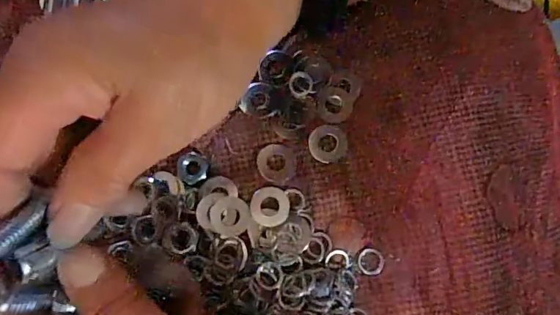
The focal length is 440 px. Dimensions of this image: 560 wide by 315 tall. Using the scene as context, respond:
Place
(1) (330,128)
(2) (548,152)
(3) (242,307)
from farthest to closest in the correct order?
(2) (548,152)
(1) (330,128)
(3) (242,307)

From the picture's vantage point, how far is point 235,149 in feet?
0.813

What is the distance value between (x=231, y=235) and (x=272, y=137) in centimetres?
5.9

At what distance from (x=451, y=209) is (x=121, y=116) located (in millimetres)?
179

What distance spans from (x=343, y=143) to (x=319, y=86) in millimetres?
36

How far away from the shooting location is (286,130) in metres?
0.250

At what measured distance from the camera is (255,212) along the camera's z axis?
237 millimetres

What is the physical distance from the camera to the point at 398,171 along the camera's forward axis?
24.7 centimetres

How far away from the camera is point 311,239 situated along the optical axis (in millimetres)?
237

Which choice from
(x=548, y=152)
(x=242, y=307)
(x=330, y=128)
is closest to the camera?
(x=242, y=307)

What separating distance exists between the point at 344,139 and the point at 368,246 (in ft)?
0.199

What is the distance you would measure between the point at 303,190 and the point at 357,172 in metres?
0.032

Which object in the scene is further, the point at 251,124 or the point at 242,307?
the point at 251,124

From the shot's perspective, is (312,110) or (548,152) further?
(548,152)

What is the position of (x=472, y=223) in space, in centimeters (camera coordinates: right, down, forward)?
(10.7, 3.7, 24.4)

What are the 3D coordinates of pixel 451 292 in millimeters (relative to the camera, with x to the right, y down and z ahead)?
(92, 72, 236)

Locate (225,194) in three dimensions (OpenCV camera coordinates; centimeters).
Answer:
(-3.0, 2.0, 24.0)

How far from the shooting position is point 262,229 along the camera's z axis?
23.5cm

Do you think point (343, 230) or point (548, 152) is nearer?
point (343, 230)

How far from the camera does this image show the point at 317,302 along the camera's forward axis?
22.4cm

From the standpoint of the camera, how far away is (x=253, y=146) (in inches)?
9.76

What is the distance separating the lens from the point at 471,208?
24.5cm
